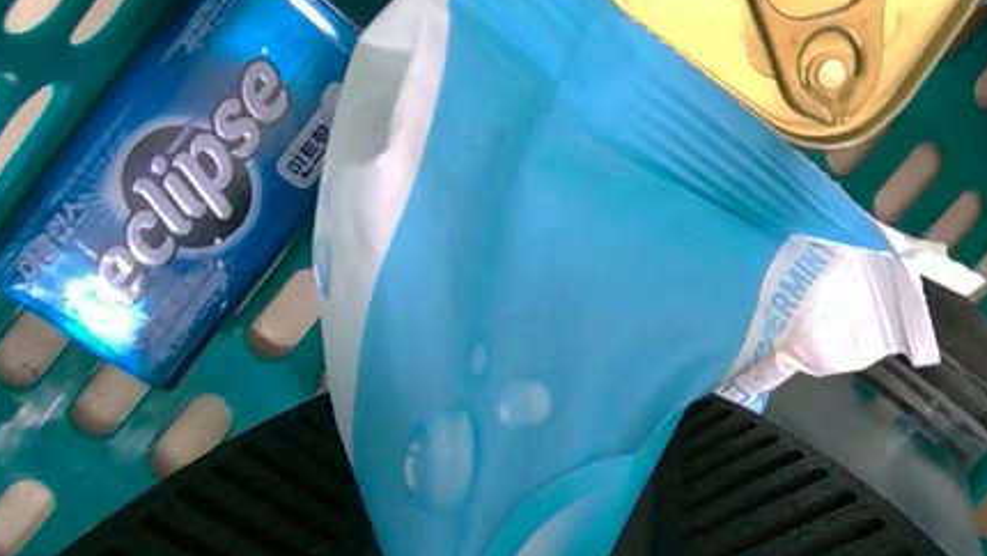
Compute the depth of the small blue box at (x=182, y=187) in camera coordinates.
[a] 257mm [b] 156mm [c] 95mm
b
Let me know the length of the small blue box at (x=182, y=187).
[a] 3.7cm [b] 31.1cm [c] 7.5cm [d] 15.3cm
c
